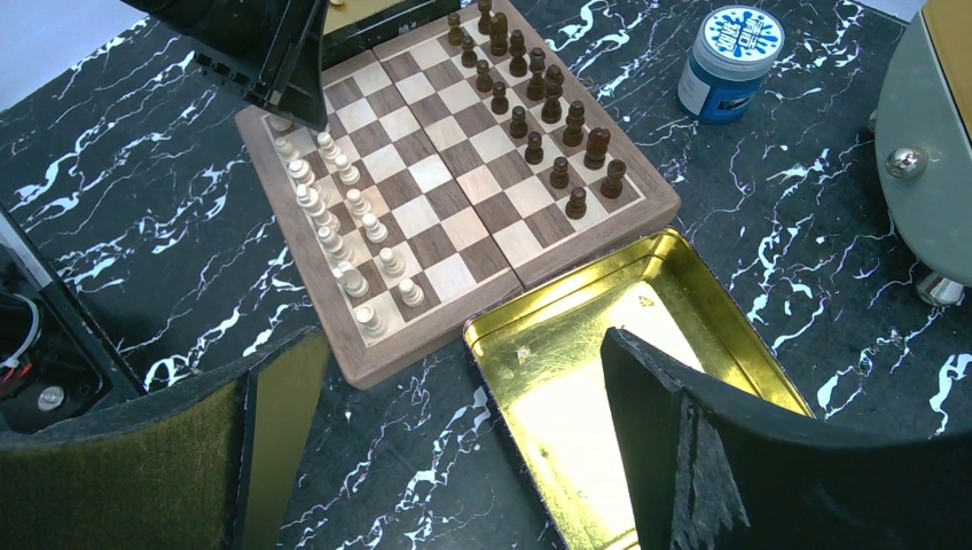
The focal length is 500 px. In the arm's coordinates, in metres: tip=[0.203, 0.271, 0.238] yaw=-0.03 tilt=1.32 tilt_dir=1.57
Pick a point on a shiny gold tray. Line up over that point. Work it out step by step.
Shiny gold tray: pixel (649, 291)
Spot straight below the gripper: (506, 440)
Gap right in the picture ≈ 0.113 m
Gap up in the picture ≈ 0.105 m
Picture right, in the arm's axes = (cos(yaw), sin(yaw)) = (cos(-0.03), sin(-0.03)) = (1.000, -0.030)
Picture up, in the arm's axes = (-sin(yaw), cos(yaw)) = (0.030, 1.000)
Move = gap right × picture right + gap up × picture up = 0.113 × (1.000, -0.030) + 0.105 × (0.030, 1.000) = (0.116, 0.102) m
Goal = tip + move = (0.203, 0.271) + (0.116, 0.102) = (0.319, 0.373) m
Distance to move = √(0.116² + 0.102²) = 0.154 m
Lined up to begin with (within 0.02 m)? 0.154 ≥ 0.02, so no
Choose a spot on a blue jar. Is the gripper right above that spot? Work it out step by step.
Blue jar: pixel (737, 46)
Spot straight below the gripper: (506, 440)
Gap right in the picture ≈ 0.193 m
Gap up in the picture ≈ 0.281 m
Picture right, in the arm's axes = (cos(yaw), sin(yaw)) = (cos(-0.03), sin(-0.03)) = (1.000, -0.030)
Picture up, in the arm's axes = (-sin(yaw), cos(yaw)) = (0.030, 1.000)
Move = gap right × picture right + gap up × picture up = 0.193 × (1.000, -0.030) + 0.281 × (0.030, 1.000) = (0.201, 0.275) m
Goal = tip + move = (0.203, 0.271) + (0.201, 0.275) = (0.404, 0.546) m
Distance to move = √(0.201² + 0.275²) = 0.341 m
Lined up (within 0.02 m)? 0.341 ≥ 0.02, so no
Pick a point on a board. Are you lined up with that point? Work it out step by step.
Board: pixel (467, 205)
Spot straight below the gripper: (506, 440)
Gap right in the picture ≈ -0.024 m
Gap up in the picture ≈ 0.175 m
Picture right, in the arm's axes = (cos(yaw), sin(yaw)) = (cos(-0.03), sin(-0.03)) = (1.000, -0.030)
Picture up, in the arm's axes = (-sin(yaw), cos(yaw)) = (0.030, 1.000)
Move = gap right × picture right + gap up × picture up = -0.024 × (1.000, -0.030) + 0.175 × (0.030, 1.000) = (-0.019, 0.176) m
Goal = tip + move = (0.203, 0.271) + (-0.019, 0.176) = (0.184, 0.447) m
Distance to move = √((-0.019)² + 0.176²) = 0.177 m
Lined up (within 0.02 m)? 0.177 ≥ 0.02, so no
